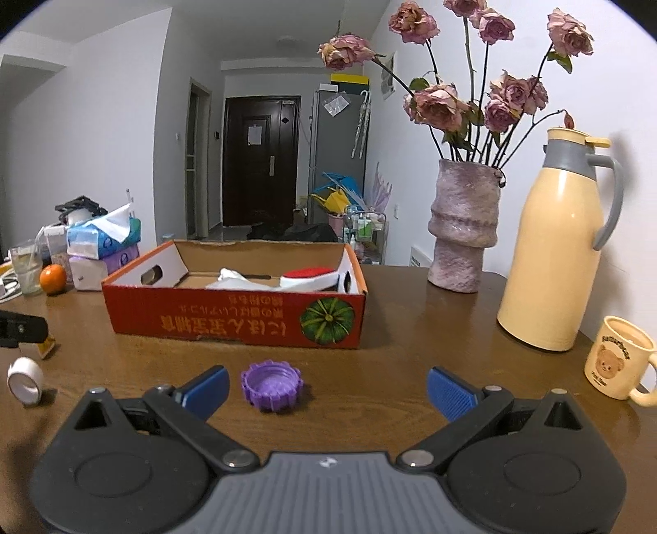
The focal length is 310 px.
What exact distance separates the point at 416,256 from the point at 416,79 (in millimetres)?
1155

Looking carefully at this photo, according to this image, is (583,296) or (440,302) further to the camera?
(440,302)

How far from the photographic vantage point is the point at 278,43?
2941mm

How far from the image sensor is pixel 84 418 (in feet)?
0.20

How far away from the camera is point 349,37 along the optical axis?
0.30 metres

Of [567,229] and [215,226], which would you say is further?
[215,226]

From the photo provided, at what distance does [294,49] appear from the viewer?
124.69 inches

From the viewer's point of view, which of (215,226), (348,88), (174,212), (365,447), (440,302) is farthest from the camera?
(215,226)

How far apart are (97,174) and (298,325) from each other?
3102 millimetres

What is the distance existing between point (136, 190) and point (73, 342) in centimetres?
267.0

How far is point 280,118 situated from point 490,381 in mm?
4758

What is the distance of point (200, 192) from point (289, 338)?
12.963ft

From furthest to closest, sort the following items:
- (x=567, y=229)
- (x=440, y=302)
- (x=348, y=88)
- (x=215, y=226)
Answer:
(x=215, y=226)
(x=348, y=88)
(x=440, y=302)
(x=567, y=229)

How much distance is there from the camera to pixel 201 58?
2.67 m

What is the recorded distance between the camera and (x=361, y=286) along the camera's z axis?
34.1 centimetres

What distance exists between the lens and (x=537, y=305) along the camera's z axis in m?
0.35

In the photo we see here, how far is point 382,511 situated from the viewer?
1.64 inches

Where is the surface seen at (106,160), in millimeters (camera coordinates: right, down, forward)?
(-2115, -1288, 2113)

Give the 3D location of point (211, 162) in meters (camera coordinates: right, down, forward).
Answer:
(-1.704, -1.945, 3.889)

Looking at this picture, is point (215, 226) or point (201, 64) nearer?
point (201, 64)

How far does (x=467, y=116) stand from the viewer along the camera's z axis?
40.9cm

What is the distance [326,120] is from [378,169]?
2.886ft

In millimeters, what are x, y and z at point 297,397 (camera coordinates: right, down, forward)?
(-29, 93, 270)
